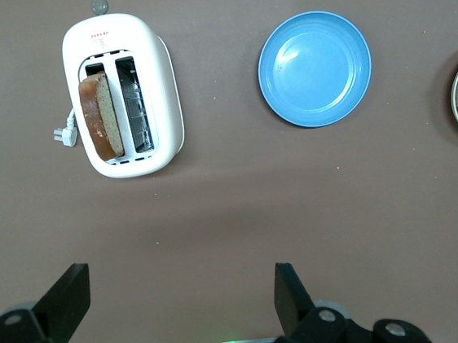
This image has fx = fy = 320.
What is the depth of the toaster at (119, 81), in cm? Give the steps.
Physical size ~ 21.8 cm
Edges: (110, 14), (133, 176)
Size in the image = sqrt((133 - 110)**2 + (176 - 14)**2) = 164 px
Distance = focal length * physical size / size in the image = 320 * 21.8 / 164 = 42.5 cm
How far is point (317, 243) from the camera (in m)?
0.625
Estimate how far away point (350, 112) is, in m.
0.584
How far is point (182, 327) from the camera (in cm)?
65.8
